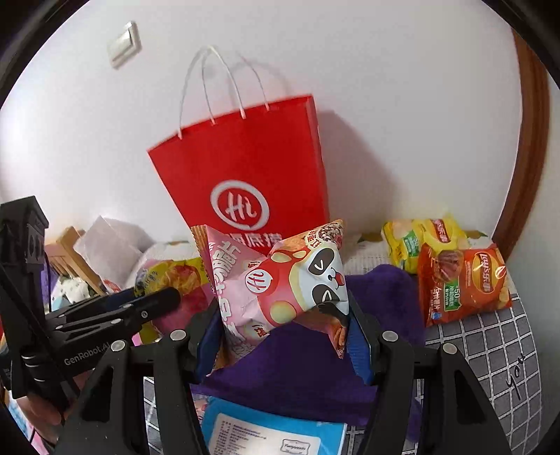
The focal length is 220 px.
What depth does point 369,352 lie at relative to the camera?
2.57 inches

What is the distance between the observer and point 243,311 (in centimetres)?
8.3

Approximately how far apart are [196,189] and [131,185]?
1.027ft

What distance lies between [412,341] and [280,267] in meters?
0.231

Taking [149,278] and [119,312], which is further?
[149,278]

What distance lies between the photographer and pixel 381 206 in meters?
0.390

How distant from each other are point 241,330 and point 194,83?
381 millimetres

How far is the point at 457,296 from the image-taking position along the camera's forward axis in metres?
0.223

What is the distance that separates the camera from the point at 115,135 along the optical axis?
34.1 cm

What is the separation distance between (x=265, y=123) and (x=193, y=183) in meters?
0.134

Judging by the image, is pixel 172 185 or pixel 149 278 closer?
pixel 149 278

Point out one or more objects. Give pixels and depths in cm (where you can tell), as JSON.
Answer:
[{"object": "purple cloth", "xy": [298, 367], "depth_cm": 25.2}, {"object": "pink panda-print snack bag", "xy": [280, 284], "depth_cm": 8.5}, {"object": "blue packet", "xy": [273, 434]}]

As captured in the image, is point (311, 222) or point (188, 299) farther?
point (311, 222)

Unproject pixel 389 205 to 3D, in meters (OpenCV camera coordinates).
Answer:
(0.207, -0.066, 0.386)

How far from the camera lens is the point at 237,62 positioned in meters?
0.247

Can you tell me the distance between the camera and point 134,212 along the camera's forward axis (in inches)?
19.57

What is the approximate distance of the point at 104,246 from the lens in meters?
0.442

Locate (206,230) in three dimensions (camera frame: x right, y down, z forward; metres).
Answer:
(-0.041, -0.004, 0.109)
